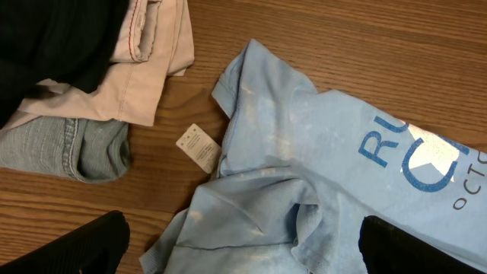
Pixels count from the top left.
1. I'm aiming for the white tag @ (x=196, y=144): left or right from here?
left
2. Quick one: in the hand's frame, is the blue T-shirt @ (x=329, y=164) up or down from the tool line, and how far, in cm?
5.6cm down
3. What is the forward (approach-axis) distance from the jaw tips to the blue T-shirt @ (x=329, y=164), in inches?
roughly 5.3in
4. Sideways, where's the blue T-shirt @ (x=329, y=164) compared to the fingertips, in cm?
8.3cm right
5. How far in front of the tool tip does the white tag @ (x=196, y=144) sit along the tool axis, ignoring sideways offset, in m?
roughly 0.136m
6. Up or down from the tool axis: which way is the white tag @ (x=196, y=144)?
down
